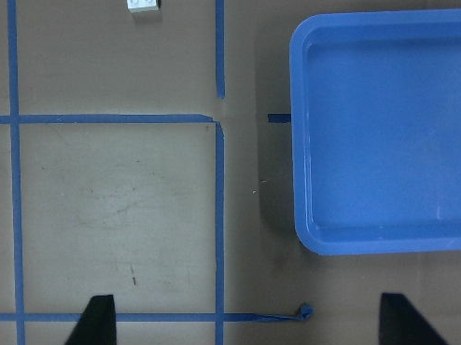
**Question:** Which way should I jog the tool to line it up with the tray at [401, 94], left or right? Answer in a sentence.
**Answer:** Horizontally, the tray is offset from the gripper to the right.

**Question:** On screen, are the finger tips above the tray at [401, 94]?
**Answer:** No.

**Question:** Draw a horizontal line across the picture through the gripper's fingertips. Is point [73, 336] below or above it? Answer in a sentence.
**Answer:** In the picture, point [73, 336] is below the gripper's fingertips.

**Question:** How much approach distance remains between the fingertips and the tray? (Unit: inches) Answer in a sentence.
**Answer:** The forward offset of the tray from the gripper's fingertips along the gripper's pointing direction is 14.0 inches.

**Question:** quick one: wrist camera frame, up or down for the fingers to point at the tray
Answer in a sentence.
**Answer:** In this camera frame, the fingers aim at the tray once they move up.

